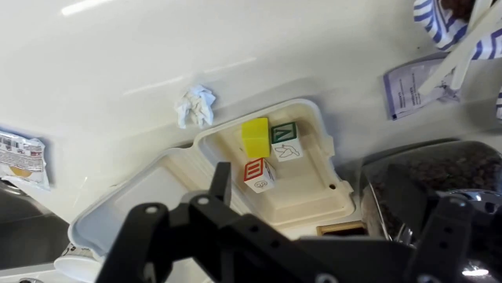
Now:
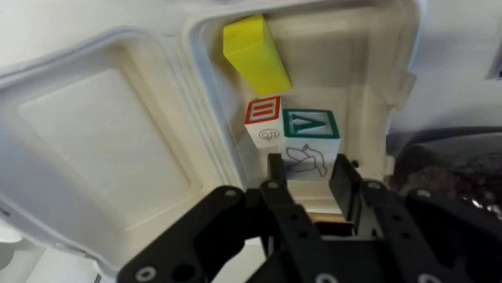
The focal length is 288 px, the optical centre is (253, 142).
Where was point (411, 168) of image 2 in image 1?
[364, 185]
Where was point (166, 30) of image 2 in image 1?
[186, 138]
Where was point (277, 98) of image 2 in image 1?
[261, 159]
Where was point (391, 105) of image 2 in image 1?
[327, 153]
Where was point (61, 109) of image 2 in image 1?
[136, 197]
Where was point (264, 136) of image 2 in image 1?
[258, 186]
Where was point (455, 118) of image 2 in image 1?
[383, 145]
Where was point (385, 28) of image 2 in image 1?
[307, 113]
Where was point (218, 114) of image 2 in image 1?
hidden
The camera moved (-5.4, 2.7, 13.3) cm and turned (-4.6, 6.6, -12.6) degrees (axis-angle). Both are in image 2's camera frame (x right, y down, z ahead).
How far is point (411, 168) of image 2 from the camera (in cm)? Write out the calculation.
Same point in image 1: (364, 185)
Lens distortion: small
With the camera's turn undone = (364, 185) rotated by (4.6, -6.6, 12.6) degrees = (318, 179)
Disparity in x = 318 − 411 = -93 px
Pixels from centre = 318 − 253 = 65 px
Depth = (focal length × move right − pixels from centre × move ahead) / disparity = (288 × (-5.4) − 65 × 13.3) / (-93) = (-1555.2 − 864.5) / (-93) = -2419.7 / (-93) = 26.0 cm
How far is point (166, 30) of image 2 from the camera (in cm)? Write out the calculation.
Same point in image 1: (186, 138)
Lens distortion: small
With the camera's turn undone = (186, 138) rotated by (4.6, -6.6, 12.6) degrees = (155, 96)
Disparity in y = 96 − 30 = 66 px
Pixels from centre = 96 − 142 = -46 px
Depth = (focal length × move down − pixels from centre × move ahead) / disparity = (288 × 2.7 − (-46) × 13.3) / 66 = (777.6 − (-611.8)) / 66 = 1389.4 / 66 = 21.1 cm
